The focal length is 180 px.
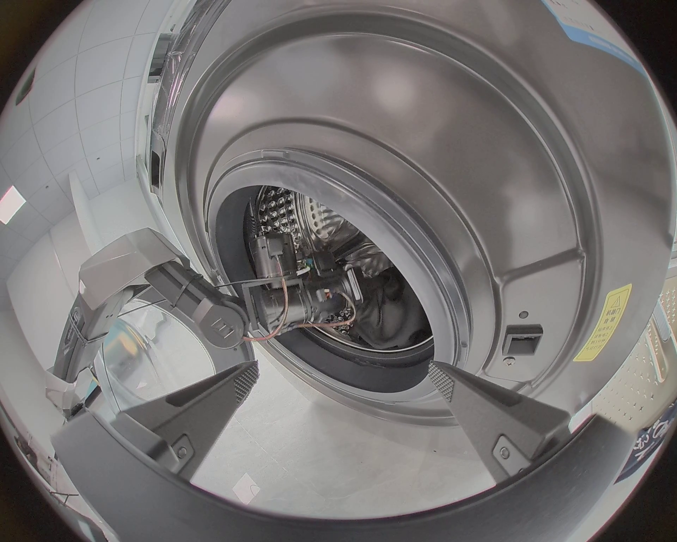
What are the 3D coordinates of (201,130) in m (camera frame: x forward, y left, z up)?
(0.108, 0.118, 0.121)

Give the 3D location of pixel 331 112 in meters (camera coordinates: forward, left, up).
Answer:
(0.067, 0.003, 0.071)

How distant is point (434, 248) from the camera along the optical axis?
7.8 centimetres

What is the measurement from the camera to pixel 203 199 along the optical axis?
0.173 meters

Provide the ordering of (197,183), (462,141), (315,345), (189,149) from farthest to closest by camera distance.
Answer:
(315,345) → (197,183) → (189,149) → (462,141)

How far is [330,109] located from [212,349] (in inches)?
15.30

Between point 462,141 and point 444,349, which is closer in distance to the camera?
point 462,141

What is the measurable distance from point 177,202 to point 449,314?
34.6cm

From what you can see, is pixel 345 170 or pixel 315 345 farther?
pixel 315 345

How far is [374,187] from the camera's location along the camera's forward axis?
0.254ft

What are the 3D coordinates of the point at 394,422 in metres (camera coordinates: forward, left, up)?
(0.231, -0.088, -0.239)

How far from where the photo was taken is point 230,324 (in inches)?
7.18

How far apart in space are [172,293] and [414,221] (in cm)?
24.4

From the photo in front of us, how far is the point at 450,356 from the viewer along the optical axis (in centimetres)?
10.6

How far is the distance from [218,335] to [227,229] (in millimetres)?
127

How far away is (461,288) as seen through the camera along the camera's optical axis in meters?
0.082

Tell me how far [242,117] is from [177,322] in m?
0.338

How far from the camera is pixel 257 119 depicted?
85 millimetres

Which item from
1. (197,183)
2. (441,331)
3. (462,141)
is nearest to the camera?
(462,141)

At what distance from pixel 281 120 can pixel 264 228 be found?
0.187 m

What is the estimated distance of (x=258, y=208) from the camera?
0.730ft

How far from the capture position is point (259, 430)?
496 mm

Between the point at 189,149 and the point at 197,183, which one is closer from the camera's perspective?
the point at 189,149
